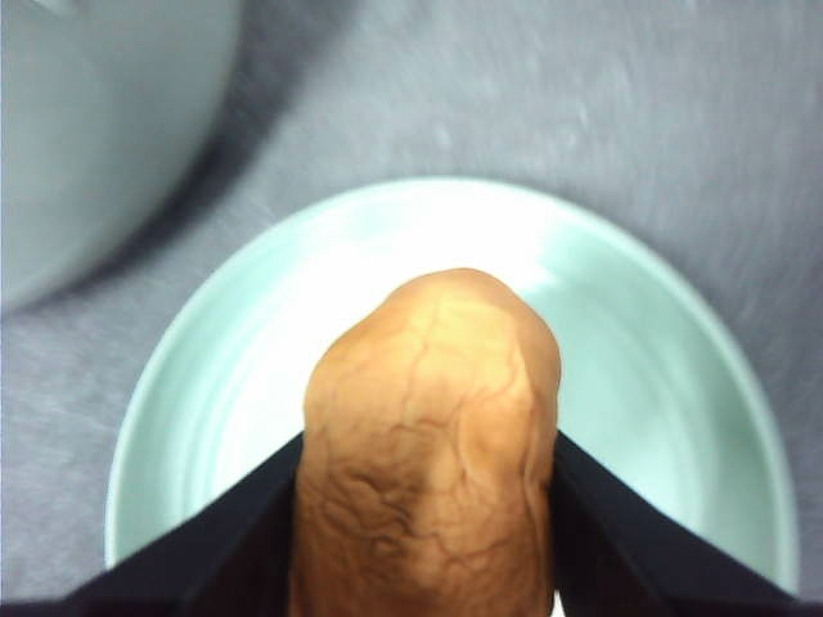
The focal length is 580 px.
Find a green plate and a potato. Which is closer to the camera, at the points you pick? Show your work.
Green plate: pixel (661, 397), depth: about 18.0 cm
Potato: pixel (421, 507), depth: about 8.5 cm
Compare the depths: 8.5 < 18.0
Answer: potato
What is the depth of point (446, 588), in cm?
8.3
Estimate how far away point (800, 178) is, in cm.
19.6
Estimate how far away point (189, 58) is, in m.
0.206
